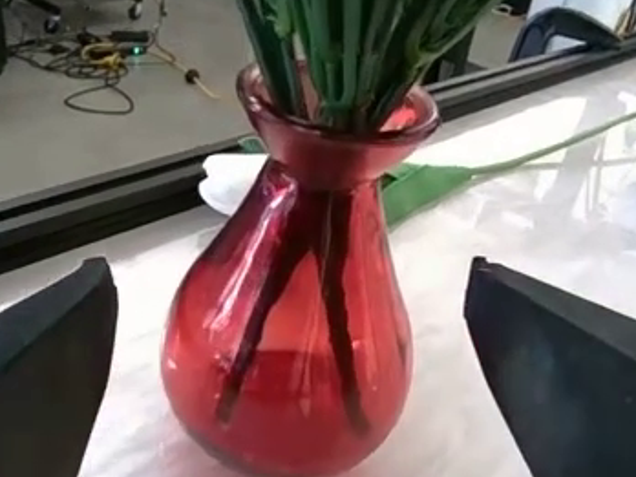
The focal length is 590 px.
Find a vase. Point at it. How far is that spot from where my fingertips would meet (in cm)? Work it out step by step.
Where the fingertips would meet: at (297, 286), depth ~ 11.0 cm
Vase: at (287, 335), depth ~ 13.3 cm
Forward = object depth - fingertip depth = 13.3 - 11.0 = 2.3 cm
Right of the fingertips ~ 0.0 cm
Down from the fingertips ~ 1.5 cm
Total distance = sqrt(forward**2 + right**2 + down**2) = sqrt(2.3**2 + 0.0**2 + 1.5**2) = 2.7 cm
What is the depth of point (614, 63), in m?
0.517
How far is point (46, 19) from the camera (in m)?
2.915
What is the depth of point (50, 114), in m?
2.211
